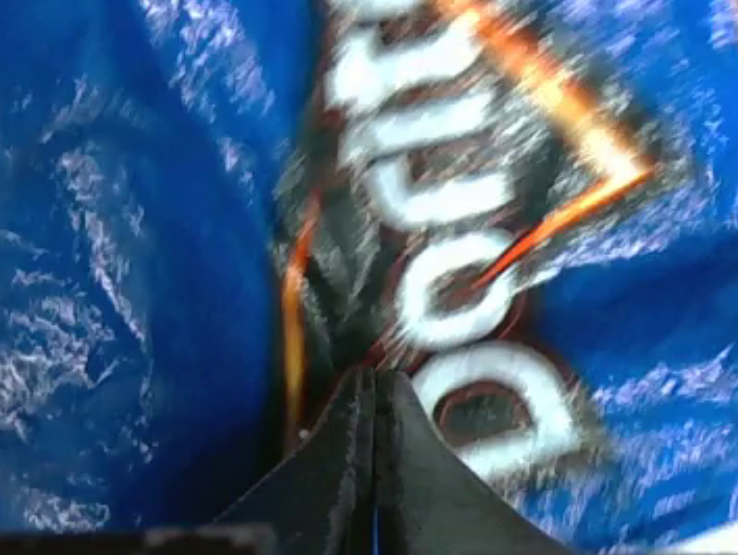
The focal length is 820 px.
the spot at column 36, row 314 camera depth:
12.8 cm
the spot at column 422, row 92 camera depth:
14.0 cm
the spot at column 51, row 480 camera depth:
13.0 cm
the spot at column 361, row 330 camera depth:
14.2 cm
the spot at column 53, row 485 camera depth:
13.0 cm
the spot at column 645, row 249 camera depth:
15.6 cm
